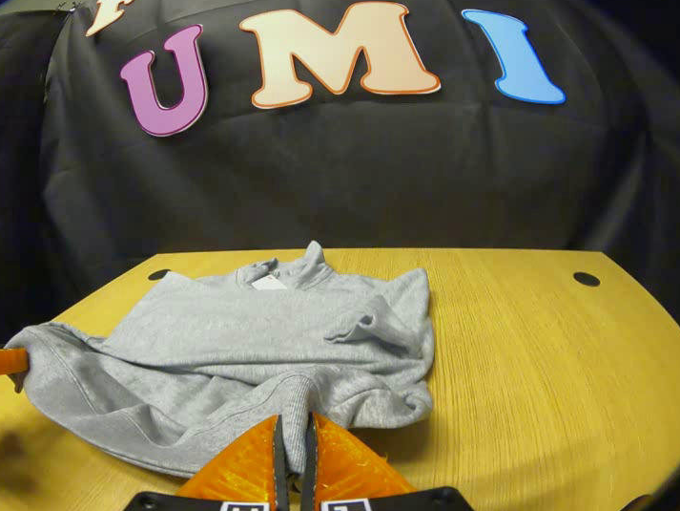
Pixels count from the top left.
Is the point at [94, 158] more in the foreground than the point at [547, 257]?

nope

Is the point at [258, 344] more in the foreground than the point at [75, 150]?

yep

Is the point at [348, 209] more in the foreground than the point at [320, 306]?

nope

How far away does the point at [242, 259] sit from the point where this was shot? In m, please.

0.638 m

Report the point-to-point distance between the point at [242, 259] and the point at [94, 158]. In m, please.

0.584 m

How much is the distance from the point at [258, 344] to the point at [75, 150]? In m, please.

0.906 m

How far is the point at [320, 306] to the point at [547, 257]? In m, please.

0.483 m

